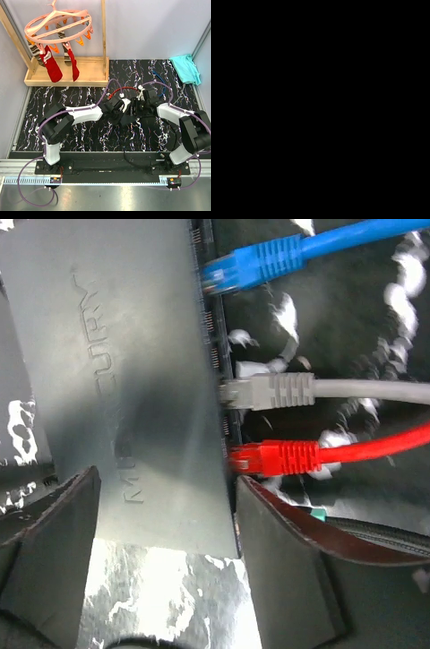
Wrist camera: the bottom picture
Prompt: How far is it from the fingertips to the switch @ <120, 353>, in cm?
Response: Around 5.8cm, I'd say.

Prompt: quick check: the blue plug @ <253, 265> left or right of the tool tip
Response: Should be right.

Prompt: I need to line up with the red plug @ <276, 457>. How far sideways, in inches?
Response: Roughly 1.7in to the right for the red plug @ <276, 457>.

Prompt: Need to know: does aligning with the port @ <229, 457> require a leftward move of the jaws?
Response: Nope

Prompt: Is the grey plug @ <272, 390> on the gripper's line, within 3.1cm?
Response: Nope

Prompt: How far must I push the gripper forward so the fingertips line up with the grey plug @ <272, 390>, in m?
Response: 0.018m or so.

